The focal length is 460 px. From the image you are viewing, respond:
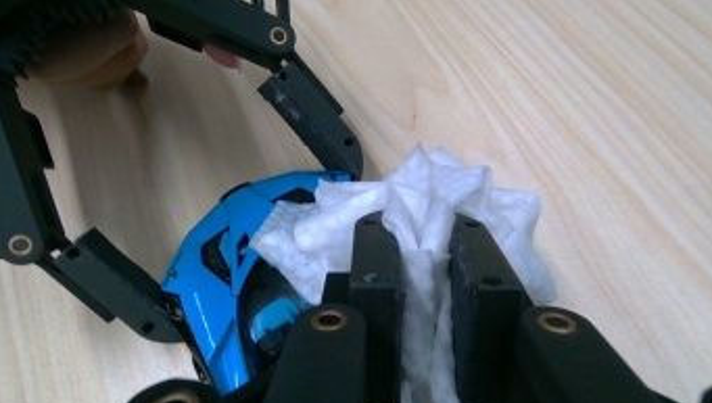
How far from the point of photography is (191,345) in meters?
0.12

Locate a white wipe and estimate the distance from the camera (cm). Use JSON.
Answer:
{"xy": [420, 224], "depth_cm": 8.8}

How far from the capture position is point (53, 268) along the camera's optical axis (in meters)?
0.12

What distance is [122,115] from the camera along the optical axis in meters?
0.19

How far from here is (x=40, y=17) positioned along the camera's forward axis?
117mm

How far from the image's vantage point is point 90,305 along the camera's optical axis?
0.409 feet

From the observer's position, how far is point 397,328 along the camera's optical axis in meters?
0.07

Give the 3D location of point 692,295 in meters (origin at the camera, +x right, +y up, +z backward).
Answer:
(0.105, -0.029, -0.137)

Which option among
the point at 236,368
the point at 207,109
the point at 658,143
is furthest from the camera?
the point at 207,109

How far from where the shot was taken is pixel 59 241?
0.388 ft

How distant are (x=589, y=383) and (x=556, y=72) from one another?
163 mm

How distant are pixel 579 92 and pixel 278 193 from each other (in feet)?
0.41

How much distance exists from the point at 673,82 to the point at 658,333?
0.11 m

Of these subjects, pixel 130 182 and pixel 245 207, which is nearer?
pixel 245 207

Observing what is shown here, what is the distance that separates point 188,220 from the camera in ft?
0.54

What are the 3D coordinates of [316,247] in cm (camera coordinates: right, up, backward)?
(-0.8, -1.0, -9.5)
